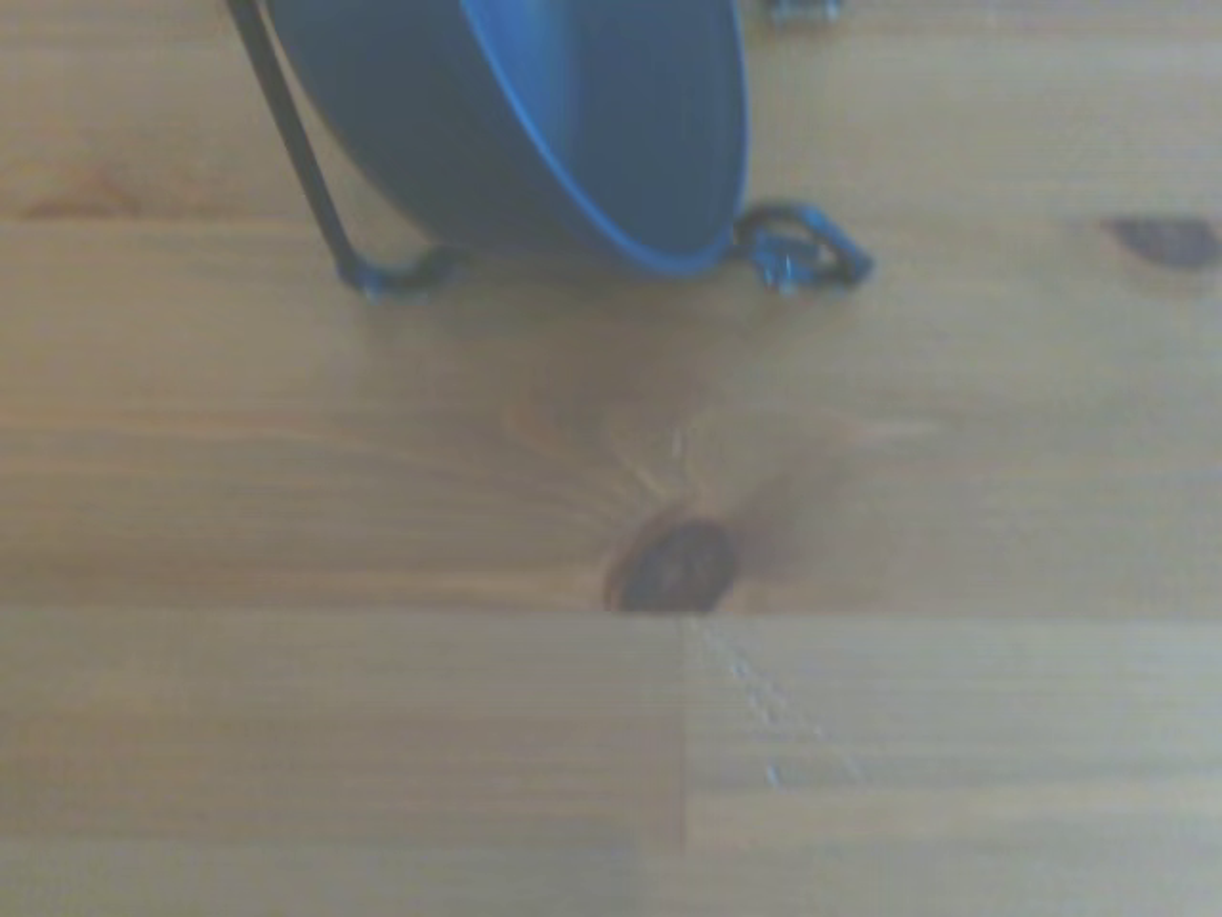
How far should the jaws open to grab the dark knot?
~27 millimeters
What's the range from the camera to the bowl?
~281 millimeters
